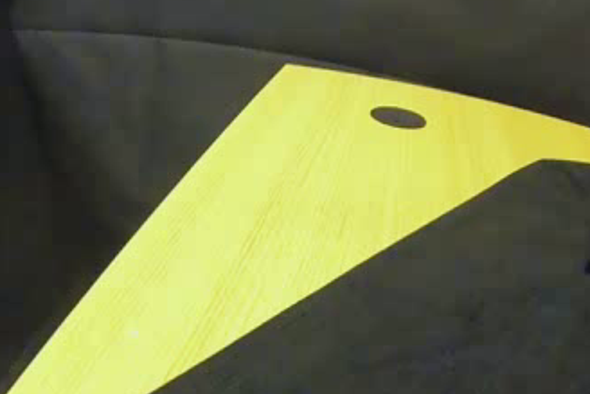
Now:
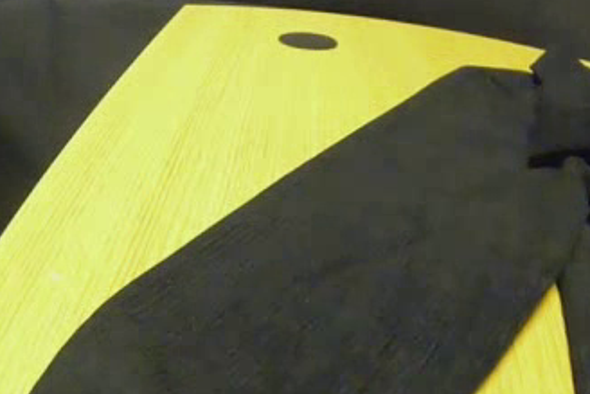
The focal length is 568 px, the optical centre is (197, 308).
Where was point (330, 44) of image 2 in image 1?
[418, 122]
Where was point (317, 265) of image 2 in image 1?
[367, 352]
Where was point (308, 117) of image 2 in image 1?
[388, 200]
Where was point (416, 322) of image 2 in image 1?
out of view
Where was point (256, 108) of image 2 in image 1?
[340, 185]
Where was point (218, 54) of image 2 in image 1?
[311, 123]
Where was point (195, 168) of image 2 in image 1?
[274, 243]
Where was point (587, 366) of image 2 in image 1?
out of view
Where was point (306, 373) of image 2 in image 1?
out of view
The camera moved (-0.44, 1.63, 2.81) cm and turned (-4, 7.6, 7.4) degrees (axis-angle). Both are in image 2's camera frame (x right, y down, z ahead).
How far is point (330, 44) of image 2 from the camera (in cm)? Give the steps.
In image 1: (418, 122)
Lens distortion: too large to triangulate
Depth ≈ 44.6 cm
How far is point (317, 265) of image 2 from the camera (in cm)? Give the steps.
In image 1: (367, 352)
Lens distortion: too large to triangulate
Depth ≈ 21.9 cm
